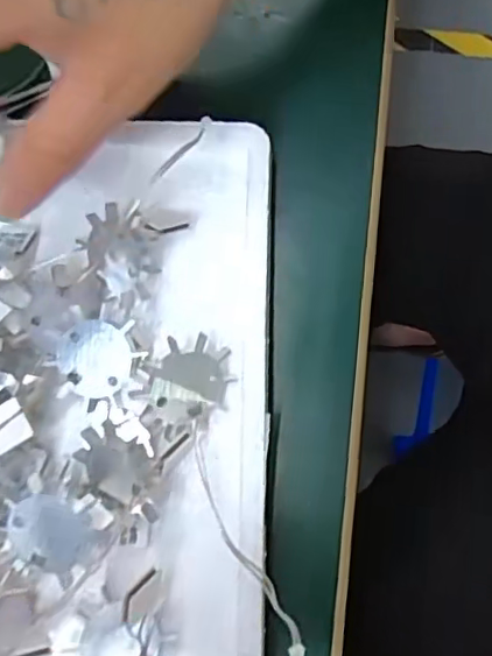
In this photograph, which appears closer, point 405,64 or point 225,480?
point 225,480

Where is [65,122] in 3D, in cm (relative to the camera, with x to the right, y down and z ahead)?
(-5.8, -6.7, 21.7)

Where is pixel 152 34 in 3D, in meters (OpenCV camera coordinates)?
(-0.030, -0.094, 0.207)

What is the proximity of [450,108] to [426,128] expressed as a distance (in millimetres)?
53

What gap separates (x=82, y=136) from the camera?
222 millimetres

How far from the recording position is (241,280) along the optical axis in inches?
10.98

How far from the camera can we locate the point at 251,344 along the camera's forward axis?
0.273 meters

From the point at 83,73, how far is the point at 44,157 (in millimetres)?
31

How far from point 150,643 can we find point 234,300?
0.424 feet

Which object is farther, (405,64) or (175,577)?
(405,64)

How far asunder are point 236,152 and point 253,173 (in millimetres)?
12

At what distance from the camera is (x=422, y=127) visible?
108.6 centimetres

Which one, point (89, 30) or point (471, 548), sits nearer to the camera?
point (89, 30)

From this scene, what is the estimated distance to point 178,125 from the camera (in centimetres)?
27.8

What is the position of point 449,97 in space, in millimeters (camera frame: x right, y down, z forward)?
(344, -392, 1054)

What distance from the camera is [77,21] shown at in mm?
199

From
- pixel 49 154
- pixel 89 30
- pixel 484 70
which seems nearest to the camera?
pixel 89 30

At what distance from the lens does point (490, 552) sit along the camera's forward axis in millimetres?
495

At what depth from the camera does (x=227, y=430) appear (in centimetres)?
27.3

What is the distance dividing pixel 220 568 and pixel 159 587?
24 mm

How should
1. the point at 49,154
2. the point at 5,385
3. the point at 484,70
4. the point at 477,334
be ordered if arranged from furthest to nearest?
the point at 484,70
the point at 477,334
the point at 5,385
the point at 49,154

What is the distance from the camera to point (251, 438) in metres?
0.269

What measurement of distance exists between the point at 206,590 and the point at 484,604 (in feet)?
0.966
